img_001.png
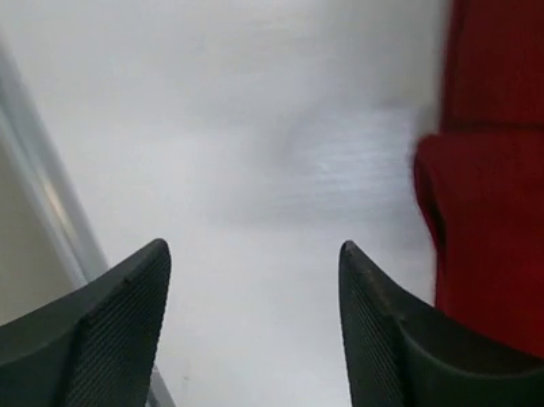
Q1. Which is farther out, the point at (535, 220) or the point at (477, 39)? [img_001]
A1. point at (535, 220)

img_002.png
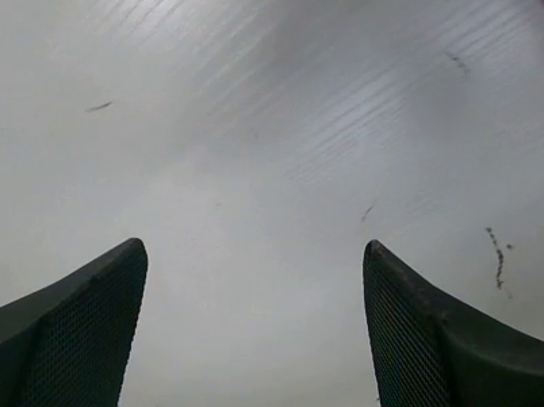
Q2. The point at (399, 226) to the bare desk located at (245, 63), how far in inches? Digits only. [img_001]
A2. 3.3

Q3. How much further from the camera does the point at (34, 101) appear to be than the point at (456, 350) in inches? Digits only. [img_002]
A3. 6.0

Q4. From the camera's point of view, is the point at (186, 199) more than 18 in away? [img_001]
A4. nope

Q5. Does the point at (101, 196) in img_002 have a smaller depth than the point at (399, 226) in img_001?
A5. nope

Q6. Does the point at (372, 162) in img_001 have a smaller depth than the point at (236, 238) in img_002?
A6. yep

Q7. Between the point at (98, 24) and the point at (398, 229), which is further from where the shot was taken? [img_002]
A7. point at (398, 229)

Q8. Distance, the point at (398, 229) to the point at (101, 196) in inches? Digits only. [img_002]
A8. 5.5

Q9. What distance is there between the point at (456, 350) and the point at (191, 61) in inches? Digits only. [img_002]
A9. 6.4

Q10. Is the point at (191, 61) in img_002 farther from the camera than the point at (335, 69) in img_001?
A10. yep

